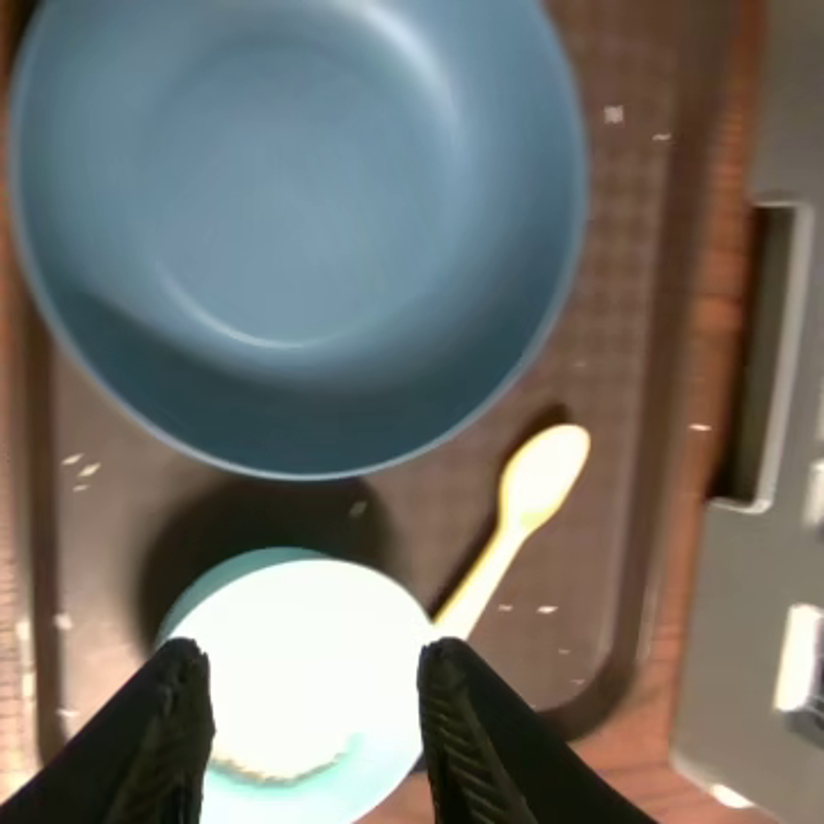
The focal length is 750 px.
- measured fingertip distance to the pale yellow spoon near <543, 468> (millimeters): 267
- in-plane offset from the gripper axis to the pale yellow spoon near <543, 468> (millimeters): right 108, down 99
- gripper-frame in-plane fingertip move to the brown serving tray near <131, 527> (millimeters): left 70, down 100
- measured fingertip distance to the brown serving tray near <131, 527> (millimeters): 214
